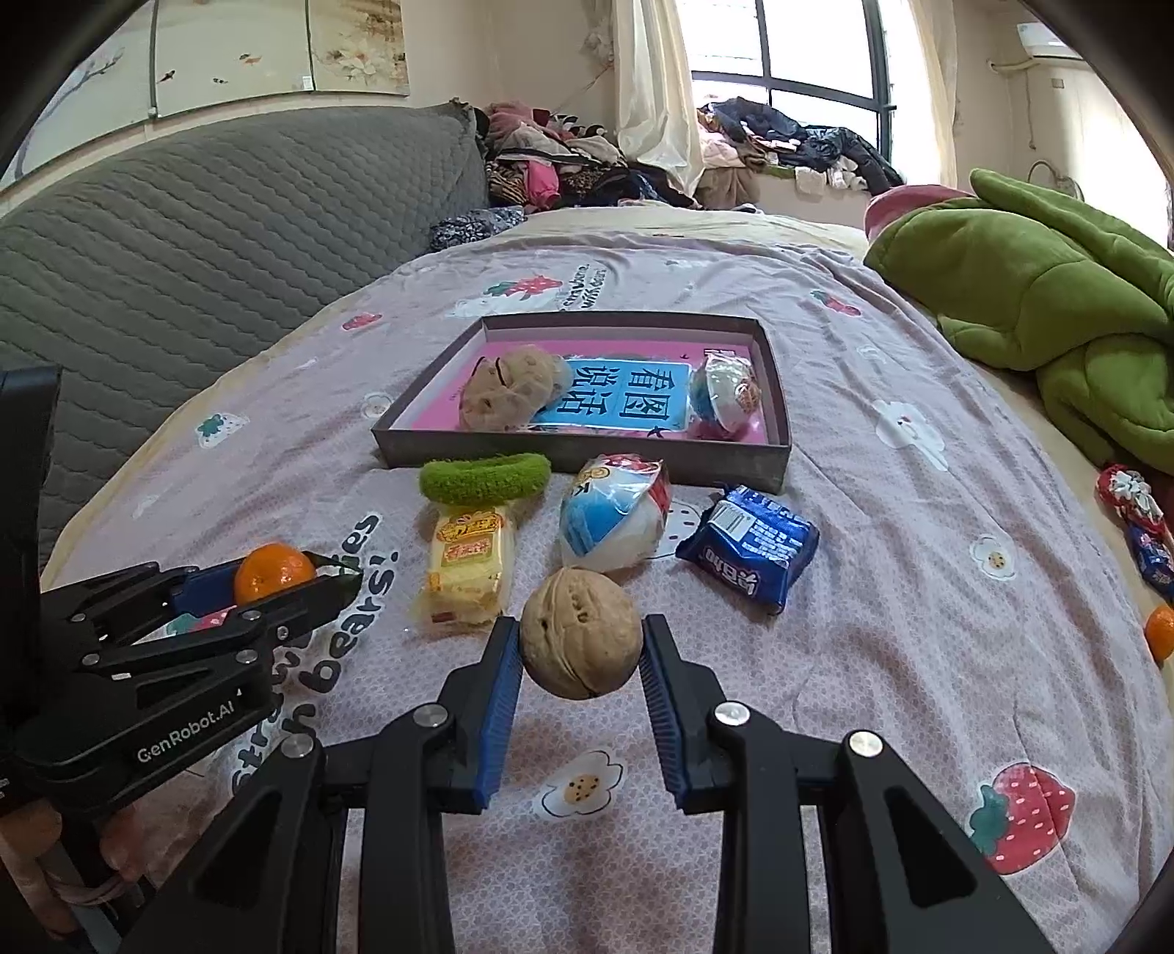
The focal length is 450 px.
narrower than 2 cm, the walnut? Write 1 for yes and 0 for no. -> 0
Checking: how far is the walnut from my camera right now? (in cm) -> about 10.4 cm
